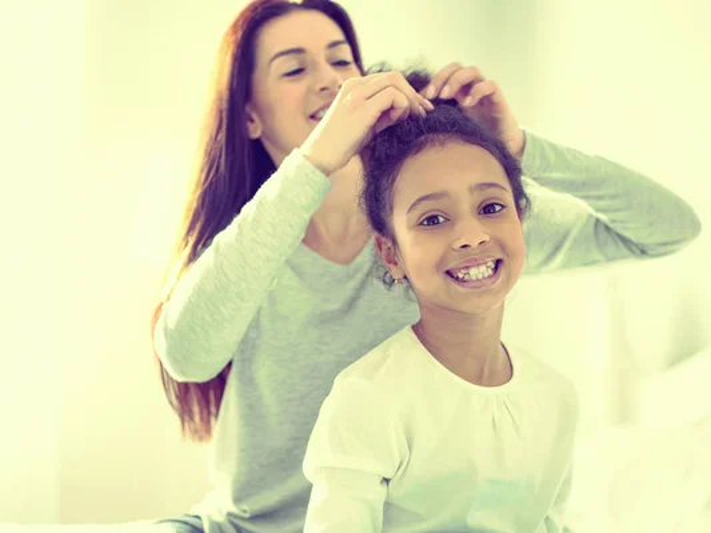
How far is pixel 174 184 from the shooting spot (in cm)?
239

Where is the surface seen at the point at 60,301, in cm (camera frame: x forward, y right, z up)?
(216, -76, -9)

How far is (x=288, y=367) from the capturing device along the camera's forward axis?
123 centimetres

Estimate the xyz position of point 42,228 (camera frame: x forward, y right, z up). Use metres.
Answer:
(2.06, -0.77, 0.09)

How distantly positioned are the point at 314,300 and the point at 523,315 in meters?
1.64

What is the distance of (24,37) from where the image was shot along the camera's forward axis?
6.53ft

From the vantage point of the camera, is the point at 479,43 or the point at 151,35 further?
the point at 479,43

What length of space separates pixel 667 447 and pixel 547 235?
41cm

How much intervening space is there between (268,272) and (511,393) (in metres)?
0.32

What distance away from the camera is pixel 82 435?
2.22 metres

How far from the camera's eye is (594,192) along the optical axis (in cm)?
123

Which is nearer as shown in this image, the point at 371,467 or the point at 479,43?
the point at 371,467

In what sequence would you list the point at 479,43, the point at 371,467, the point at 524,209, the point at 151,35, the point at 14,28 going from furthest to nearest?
1. the point at 479,43
2. the point at 151,35
3. the point at 14,28
4. the point at 524,209
5. the point at 371,467

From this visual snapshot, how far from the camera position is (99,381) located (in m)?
2.25

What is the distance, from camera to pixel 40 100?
204cm

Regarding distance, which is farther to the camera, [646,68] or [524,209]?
[646,68]

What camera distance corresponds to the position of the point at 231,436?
1278 mm

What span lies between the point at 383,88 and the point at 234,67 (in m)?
0.49

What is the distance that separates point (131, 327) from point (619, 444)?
137 centimetres

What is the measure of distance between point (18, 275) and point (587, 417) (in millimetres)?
1574

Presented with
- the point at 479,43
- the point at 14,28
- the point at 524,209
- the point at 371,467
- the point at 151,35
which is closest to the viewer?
the point at 371,467

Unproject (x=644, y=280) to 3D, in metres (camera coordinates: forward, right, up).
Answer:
(2.10, 0.73, -0.04)

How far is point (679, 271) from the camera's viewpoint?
77.8 inches
